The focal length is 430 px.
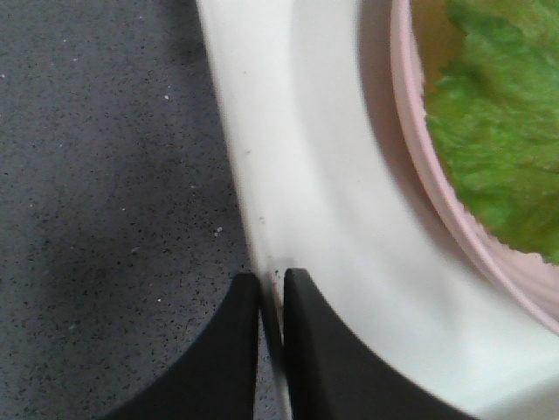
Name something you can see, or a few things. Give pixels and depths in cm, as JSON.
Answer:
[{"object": "cream-white tray", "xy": [323, 220], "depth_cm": 15.6}, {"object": "round pink plate", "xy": [454, 201], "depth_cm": 13.3}, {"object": "vegetables", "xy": [489, 122], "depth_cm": 13.0}]

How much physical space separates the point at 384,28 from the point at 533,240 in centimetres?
9.3

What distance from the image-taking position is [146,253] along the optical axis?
0.278 meters

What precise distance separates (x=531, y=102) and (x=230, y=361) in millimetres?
108

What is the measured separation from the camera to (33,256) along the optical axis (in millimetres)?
269

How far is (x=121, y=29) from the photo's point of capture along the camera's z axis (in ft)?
1.196

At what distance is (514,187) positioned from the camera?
0.120 meters

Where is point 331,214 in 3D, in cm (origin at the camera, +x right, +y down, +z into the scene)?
(2.3, 0.9, 15.6)

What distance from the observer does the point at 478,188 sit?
12.8 cm

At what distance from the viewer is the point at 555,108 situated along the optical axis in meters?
0.120

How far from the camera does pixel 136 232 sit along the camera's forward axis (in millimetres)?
283

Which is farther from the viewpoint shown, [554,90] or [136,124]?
[136,124]

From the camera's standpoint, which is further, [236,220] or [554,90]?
[236,220]

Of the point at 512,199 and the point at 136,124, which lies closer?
the point at 512,199

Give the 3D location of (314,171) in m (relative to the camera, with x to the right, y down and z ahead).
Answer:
(0.016, -0.007, 0.157)

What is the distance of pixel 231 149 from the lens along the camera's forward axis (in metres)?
0.158

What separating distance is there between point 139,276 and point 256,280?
185 millimetres

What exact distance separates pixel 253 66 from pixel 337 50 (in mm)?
32
